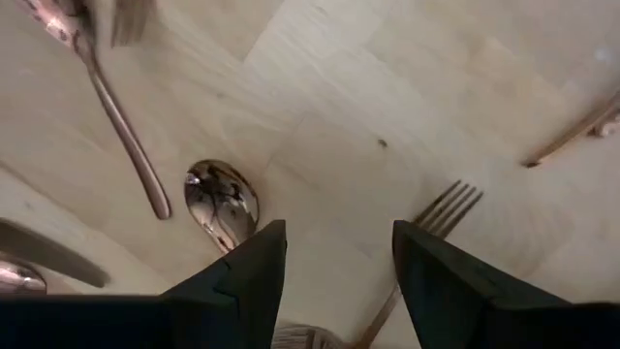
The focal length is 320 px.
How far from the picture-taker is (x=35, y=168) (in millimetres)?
195

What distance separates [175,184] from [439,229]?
0.162 meters

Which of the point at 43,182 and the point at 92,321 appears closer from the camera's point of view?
the point at 92,321

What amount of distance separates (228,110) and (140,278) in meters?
0.126

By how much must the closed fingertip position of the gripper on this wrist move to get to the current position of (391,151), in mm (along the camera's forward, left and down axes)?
(74, -36, -33)

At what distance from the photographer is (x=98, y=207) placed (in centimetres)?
19.9

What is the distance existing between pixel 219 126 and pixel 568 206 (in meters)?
0.210

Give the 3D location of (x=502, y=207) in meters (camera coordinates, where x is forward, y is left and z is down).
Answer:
(0.184, -0.112, 0.019)

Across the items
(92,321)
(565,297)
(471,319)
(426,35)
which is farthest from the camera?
(565,297)

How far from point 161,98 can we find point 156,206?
0.066 m

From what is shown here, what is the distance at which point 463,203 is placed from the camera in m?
0.185

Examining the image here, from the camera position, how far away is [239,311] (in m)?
0.057

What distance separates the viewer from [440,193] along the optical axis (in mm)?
185

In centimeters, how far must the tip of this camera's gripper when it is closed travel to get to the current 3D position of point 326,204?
8.1

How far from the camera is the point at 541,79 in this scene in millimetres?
171

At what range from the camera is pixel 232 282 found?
6.2 centimetres

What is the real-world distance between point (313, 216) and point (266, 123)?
6.2 cm

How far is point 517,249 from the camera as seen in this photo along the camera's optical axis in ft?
0.617

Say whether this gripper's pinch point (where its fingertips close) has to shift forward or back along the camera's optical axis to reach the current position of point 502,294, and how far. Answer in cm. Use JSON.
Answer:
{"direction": "back", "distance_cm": 5.0}

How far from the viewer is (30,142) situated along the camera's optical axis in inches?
7.57

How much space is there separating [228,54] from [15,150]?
0.147 metres

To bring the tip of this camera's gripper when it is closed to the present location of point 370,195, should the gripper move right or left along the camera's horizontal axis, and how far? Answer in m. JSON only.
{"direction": "right", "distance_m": 0.024}

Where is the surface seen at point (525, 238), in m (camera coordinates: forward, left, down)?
(0.187, -0.128, 0.037)

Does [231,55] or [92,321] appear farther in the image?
[231,55]

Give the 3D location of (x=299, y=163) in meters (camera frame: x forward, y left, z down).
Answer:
(0.187, 0.007, -0.008)

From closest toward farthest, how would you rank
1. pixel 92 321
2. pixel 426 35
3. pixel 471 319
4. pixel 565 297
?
pixel 92 321 < pixel 471 319 < pixel 426 35 < pixel 565 297
